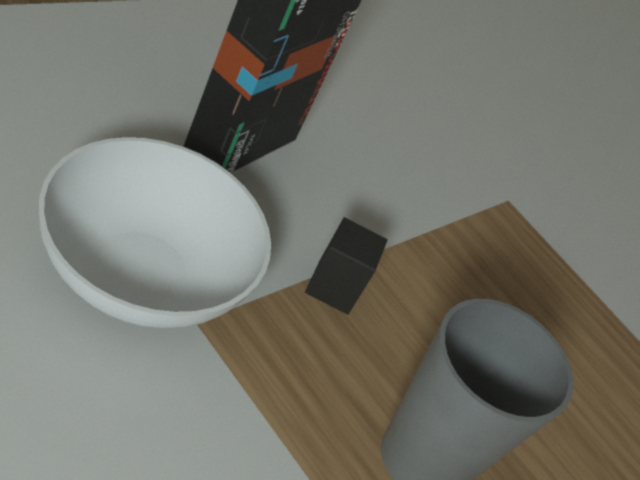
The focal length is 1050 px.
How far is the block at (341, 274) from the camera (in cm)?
71.6
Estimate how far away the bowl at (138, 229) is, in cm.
61.8
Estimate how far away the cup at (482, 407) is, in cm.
57.7
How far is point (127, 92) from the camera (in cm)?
77.1
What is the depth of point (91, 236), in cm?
66.1
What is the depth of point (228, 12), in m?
0.88
